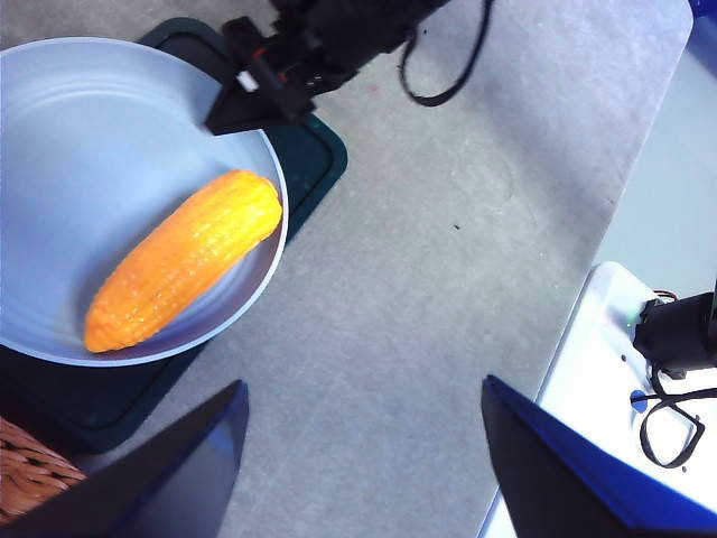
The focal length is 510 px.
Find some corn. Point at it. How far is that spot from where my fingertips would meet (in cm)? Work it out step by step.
Where the fingertips would meet: pixel (371, 391), depth ≈ 12.3 cm
Corn: pixel (232, 213), depth ≈ 30.7 cm
Forward = object depth - fingertip depth = 30.7 - 12.3 = 18.4 cm
Right of the fingertips ≈ -8.2 cm
Down from the fingertips ≈ -6.4 cm
Distance = sqrt(forward^2 + right^2 + down^2) = sqrt(18.4^2 + (-8.2)^2 + (-6.4)^2) = 21.1 cm
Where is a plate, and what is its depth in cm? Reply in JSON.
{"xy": [108, 145], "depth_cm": 33.6}
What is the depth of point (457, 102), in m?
0.47
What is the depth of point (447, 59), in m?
0.48
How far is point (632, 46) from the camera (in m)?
0.60
